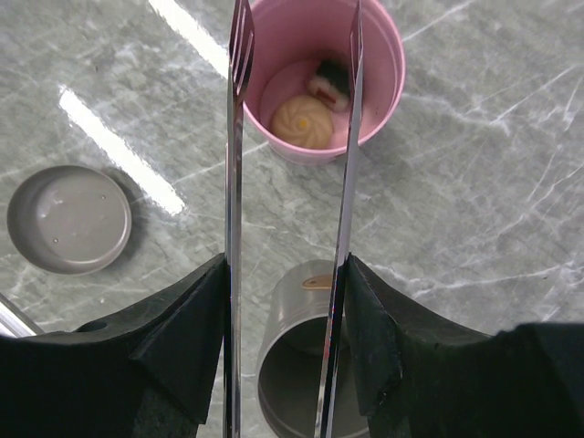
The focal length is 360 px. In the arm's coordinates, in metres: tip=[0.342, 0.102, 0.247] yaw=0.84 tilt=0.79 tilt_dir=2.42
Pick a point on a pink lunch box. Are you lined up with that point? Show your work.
Pink lunch box: pixel (383, 82)
Going straight down, the gripper lands at: (296, 217)
Offset right in the picture ≈ 0.062 m
Offset up in the picture ≈ 0.104 m
Picture right, in the arm's axes = (cos(yaw), sin(yaw)) = (cos(0.84), sin(0.84)) = (0.667, 0.745)
Picture up, in the arm's axes = (-sin(yaw), cos(yaw)) = (-0.745, 0.667)
Move = offset right · picture right + offset up · picture up = 0.062 · (0.667, 0.745) + 0.104 · (-0.745, 0.667) = (-0.036, 0.116) m
Goal = tip + move = (0.342, 0.102) + (-0.036, 0.116) = (0.306, 0.218) m
Distance to move = √((-0.036)² + 0.116²) = 0.121 m
Lined up (within 0.02 m)? 0.121 ≥ 0.02, so no
